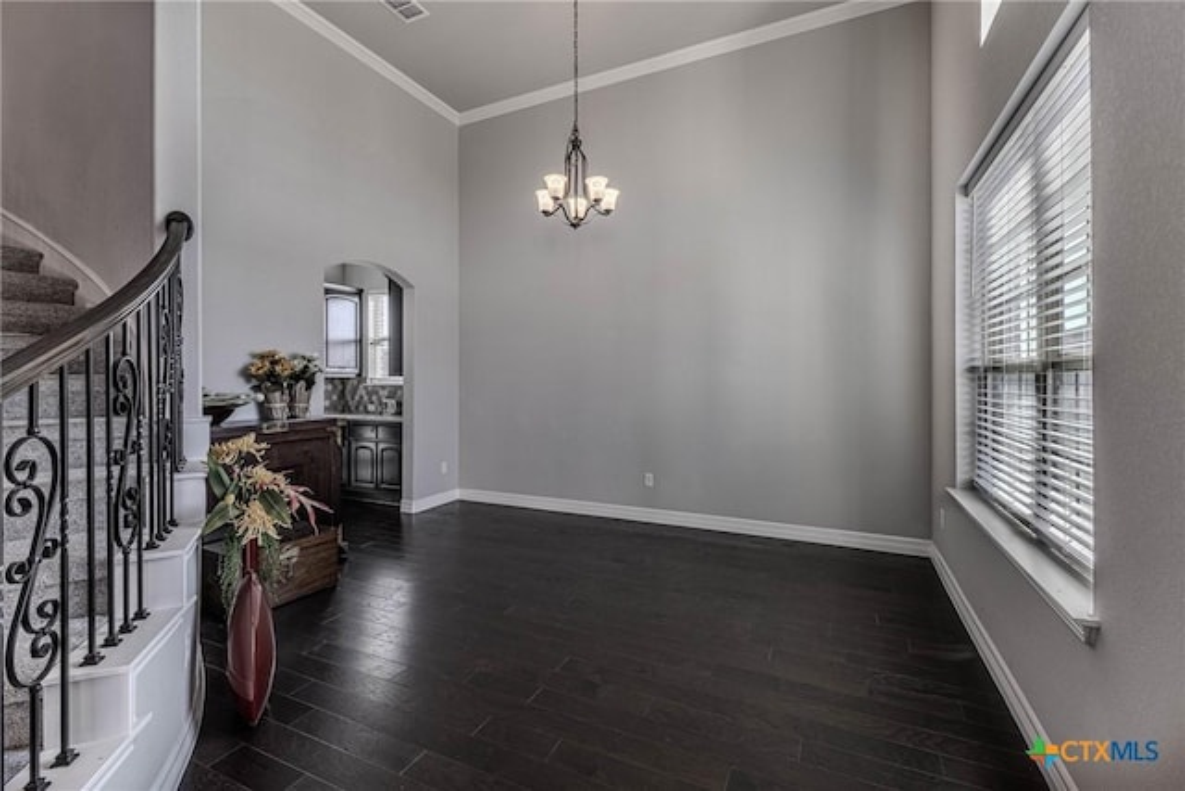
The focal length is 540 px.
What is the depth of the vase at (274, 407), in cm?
391.4
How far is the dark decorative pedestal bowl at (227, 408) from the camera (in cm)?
349.0
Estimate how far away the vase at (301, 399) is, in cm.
410.2
